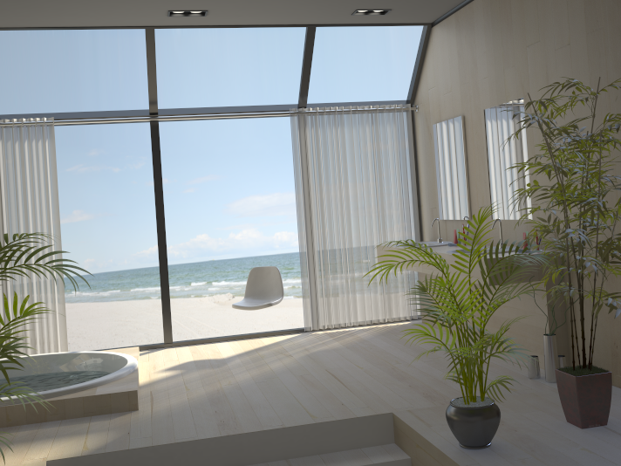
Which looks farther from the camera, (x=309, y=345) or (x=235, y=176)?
(x=235, y=176)

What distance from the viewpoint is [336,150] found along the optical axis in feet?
23.9

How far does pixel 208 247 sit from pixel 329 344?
36.0ft

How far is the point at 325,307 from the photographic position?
7297 mm

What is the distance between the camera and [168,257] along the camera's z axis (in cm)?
1718

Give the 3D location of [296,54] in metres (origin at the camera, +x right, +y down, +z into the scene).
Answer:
(-0.33, -4.05, 17.36)

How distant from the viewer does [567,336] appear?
5.04 metres

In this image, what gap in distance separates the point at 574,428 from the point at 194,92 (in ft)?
47.6

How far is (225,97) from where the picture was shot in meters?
17.3

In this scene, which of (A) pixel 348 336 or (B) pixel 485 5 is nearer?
(B) pixel 485 5

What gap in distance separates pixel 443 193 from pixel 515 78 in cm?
165

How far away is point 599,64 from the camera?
4.41m

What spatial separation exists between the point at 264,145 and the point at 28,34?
5476 mm

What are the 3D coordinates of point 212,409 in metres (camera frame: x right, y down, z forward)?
(-0.59, 1.06, 4.76)

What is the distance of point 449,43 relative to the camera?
6.51 metres

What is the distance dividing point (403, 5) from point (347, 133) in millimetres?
1512

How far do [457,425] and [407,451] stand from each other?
64 cm

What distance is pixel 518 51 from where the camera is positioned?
17.5ft

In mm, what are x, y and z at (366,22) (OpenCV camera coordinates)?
(491, -1842, 6650)

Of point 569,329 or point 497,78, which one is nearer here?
point 569,329

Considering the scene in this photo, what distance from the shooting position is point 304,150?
7182 millimetres

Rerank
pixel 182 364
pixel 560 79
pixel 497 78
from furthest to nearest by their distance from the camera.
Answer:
pixel 182 364
pixel 497 78
pixel 560 79

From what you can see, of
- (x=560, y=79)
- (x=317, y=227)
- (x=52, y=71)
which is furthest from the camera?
(x=52, y=71)
